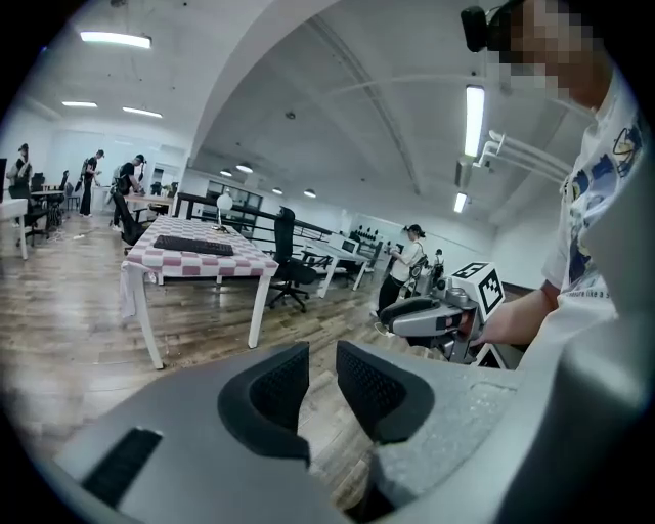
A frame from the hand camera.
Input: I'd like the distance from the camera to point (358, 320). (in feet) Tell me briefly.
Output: That's 7.3 feet.
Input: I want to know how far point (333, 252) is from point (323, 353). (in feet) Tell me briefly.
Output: roughly 4.9 feet
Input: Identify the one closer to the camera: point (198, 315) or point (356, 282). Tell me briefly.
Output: Should be point (198, 315).
